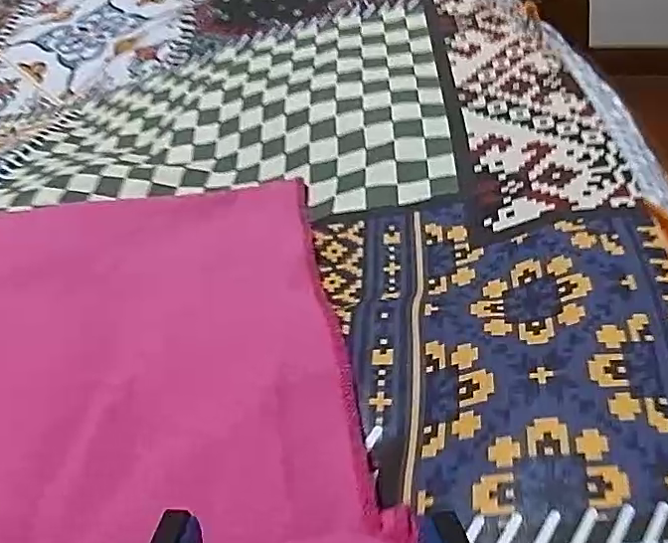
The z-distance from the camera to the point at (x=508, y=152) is 27.2 cm.
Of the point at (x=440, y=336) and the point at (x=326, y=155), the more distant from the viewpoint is the point at (x=326, y=155).
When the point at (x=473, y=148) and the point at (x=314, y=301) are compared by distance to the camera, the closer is the point at (x=314, y=301).
